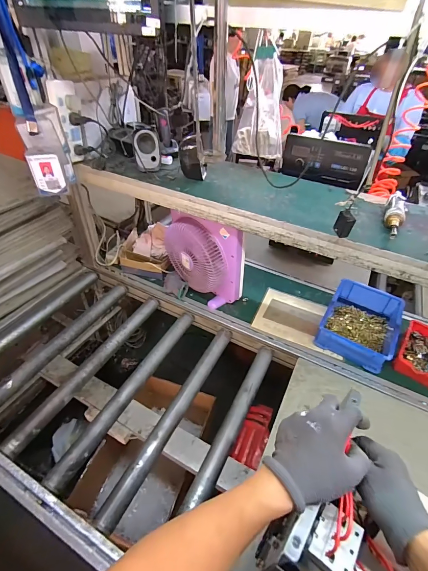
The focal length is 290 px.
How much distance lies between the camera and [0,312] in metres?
1.01

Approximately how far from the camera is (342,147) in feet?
3.19

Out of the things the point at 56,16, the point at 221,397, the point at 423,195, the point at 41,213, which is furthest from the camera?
the point at 423,195

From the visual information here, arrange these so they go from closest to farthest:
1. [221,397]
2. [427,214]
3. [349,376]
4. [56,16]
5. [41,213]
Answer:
[56,16] → [427,214] → [349,376] → [41,213] → [221,397]

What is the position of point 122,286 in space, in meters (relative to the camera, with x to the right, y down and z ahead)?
(-0.353, 0.005, 1.131)

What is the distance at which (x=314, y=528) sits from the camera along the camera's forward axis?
316 mm

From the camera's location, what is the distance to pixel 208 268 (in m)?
0.90

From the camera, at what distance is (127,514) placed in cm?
107.1

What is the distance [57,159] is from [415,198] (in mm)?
2067

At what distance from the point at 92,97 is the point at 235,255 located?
627 millimetres

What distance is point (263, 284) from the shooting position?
1.15 m

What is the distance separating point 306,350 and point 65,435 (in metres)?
1.07

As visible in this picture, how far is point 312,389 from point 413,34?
738 millimetres

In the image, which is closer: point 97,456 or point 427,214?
point 427,214

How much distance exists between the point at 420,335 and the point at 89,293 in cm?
131.9

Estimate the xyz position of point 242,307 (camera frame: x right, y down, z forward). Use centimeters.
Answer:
(10.3, 7.8, 105.3)

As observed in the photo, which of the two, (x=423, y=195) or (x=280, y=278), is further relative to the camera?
(x=423, y=195)

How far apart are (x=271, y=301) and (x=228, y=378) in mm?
669

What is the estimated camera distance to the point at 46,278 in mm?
1120

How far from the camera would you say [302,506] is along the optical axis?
0.950ft

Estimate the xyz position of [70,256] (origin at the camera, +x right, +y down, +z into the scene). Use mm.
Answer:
(-580, -116, 1185)

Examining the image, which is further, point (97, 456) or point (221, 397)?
point (221, 397)

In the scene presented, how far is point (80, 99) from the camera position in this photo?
33.53 inches
